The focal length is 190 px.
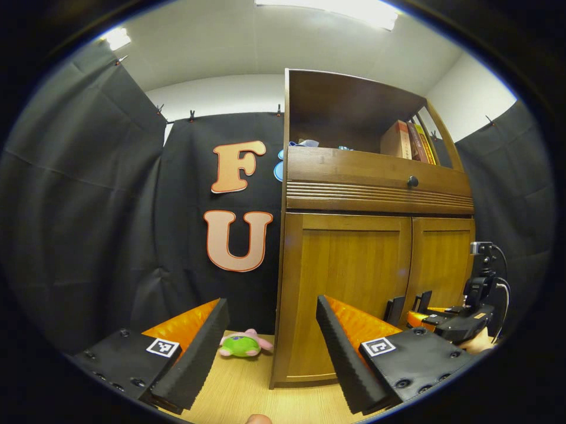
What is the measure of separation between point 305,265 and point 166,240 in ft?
2.390

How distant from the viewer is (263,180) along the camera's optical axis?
854 millimetres

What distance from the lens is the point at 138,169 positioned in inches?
26.69

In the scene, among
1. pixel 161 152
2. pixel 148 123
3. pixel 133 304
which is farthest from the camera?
pixel 161 152

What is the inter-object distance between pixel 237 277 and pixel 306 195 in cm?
62.2

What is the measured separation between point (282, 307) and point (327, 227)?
0.190 metres

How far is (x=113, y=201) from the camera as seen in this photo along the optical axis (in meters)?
0.518

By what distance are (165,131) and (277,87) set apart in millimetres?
981

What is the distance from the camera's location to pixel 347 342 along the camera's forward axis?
2.91 inches

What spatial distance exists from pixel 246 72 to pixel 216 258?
189.6 cm

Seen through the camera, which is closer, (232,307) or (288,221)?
(288,221)

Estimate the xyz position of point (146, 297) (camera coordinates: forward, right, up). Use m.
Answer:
(0.588, -0.594, -0.429)

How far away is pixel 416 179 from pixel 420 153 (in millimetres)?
280

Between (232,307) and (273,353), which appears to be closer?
(273,353)

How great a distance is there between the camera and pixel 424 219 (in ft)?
1.133

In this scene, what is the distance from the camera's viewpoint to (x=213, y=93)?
1.235m

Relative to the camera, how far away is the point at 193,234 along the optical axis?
0.818 meters

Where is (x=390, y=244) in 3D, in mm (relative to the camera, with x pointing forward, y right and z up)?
(340, 222, -74)

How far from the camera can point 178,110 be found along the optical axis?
3.806ft

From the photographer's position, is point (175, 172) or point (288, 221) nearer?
point (288, 221)

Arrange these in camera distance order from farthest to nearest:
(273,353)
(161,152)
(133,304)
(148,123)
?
(161,152) → (148,123) → (133,304) → (273,353)

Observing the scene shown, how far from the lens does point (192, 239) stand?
81.5 cm

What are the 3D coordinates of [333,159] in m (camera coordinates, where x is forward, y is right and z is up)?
(0.364, 0.104, 0.122)
